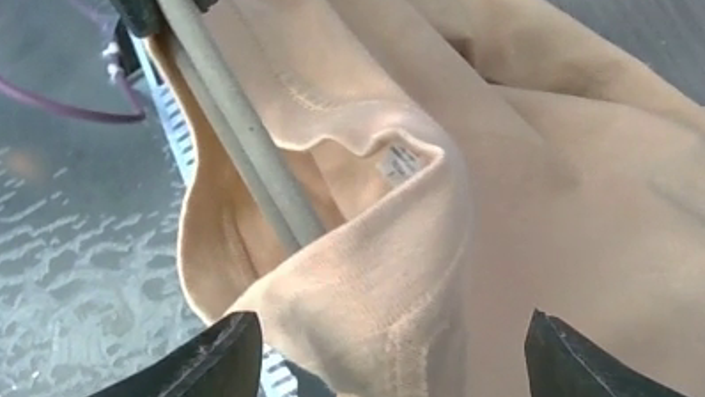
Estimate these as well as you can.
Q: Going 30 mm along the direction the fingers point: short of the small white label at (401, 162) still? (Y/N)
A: Y.
